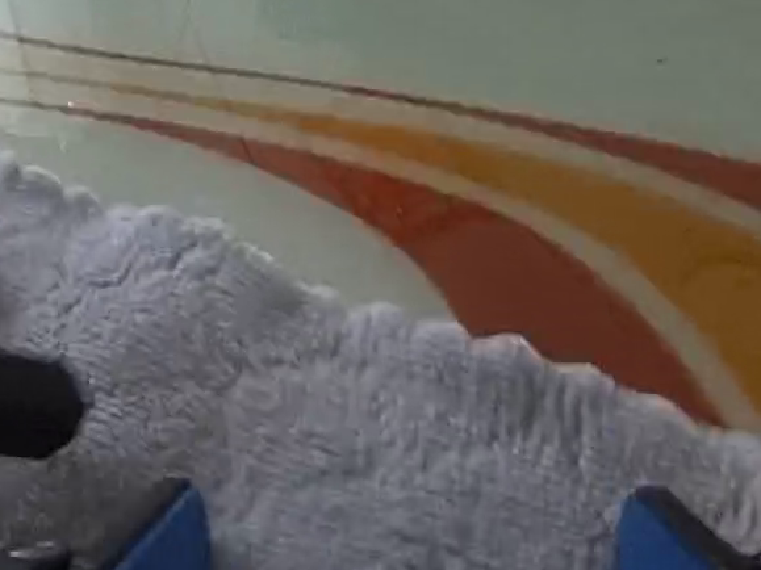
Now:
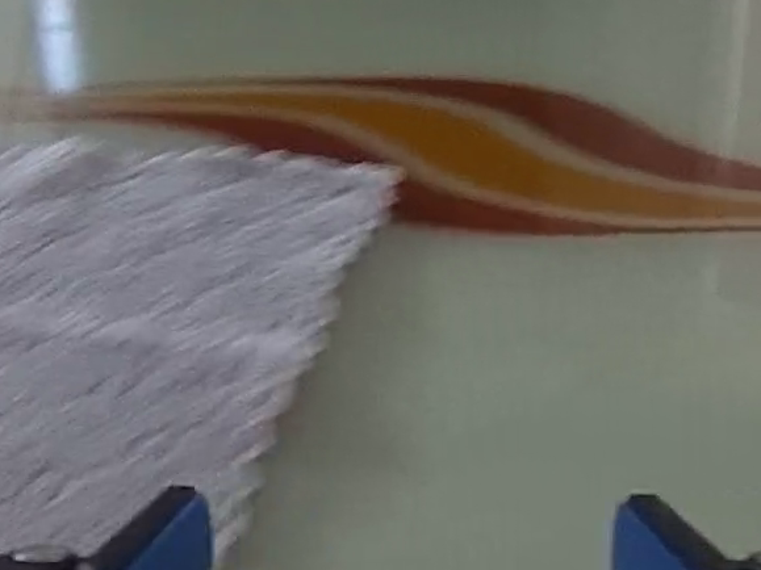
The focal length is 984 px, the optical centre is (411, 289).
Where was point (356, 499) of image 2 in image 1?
out of view
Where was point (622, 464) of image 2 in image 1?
out of view
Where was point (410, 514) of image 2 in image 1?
out of view
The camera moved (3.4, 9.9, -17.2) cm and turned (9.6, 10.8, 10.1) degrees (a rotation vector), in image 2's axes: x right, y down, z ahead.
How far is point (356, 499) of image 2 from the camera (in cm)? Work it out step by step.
Same point in image 1: out of view, so can't triangulate
Estimated depth ≈ 21.5 cm
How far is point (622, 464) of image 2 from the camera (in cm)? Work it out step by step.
Same point in image 1: out of view, so can't triangulate
Estimated depth ≈ 22.1 cm
